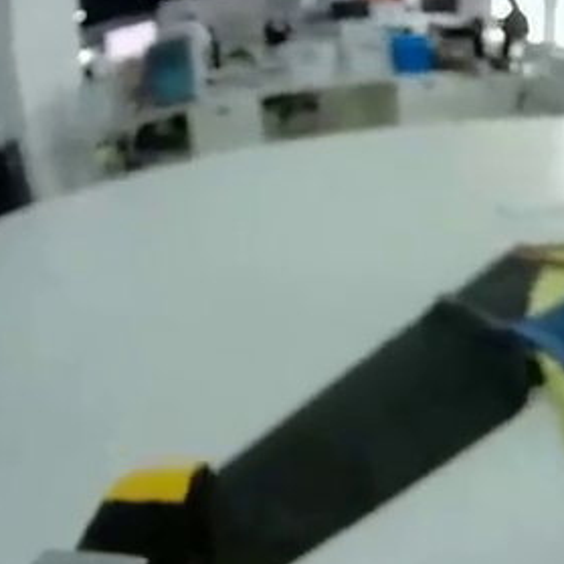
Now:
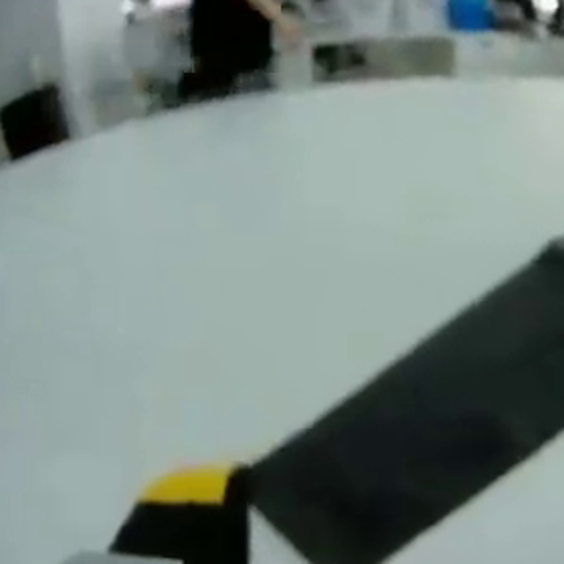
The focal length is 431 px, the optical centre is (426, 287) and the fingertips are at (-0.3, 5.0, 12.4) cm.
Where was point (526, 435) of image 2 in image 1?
[388, 484]
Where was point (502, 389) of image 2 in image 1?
[372, 440]
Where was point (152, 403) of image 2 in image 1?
[99, 453]
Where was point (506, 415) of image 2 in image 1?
[375, 464]
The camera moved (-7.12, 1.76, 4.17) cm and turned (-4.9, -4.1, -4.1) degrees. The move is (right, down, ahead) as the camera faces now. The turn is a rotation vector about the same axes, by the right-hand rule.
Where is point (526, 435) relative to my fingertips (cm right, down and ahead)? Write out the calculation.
In image 1: (388, 484)
Lens distortion: too large to triangulate
Estimated depth ≈ 23.4 cm
Right of the camera ≈ 5.8 cm
Down from the camera ≈ 8.6 cm
From the fingertips = (right, down, depth) - fingertips = (5.8, 8.6, 23.4) - (-0.3, 5.0, 12.4) = (6.1, 3.6, 11.0) cm
If I closed now, would that point be between the fingertips? no
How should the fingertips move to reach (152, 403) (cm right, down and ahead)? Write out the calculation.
In image 1: (99, 453)
Lens distortion: too large to triangulate
Estimated depth ≈ 23.8 cm
Right of the camera ≈ -18.3 cm
Down from the camera ≈ 7.8 cm
From the fingertips = (right, down, depth) - fingertips = (-18.3, 7.8, 23.8) - (-0.3, 5.0, 12.4) = (-18.0, 2.8, 11.4) cm
If I closed now, would that point be between the fingertips? no
